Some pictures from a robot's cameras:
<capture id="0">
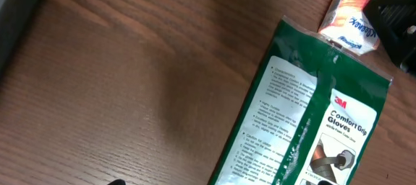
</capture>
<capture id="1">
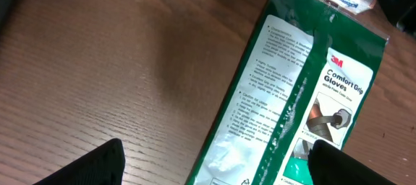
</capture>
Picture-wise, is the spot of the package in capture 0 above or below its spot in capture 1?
below
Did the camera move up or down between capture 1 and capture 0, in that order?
up
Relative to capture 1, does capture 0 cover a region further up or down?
up
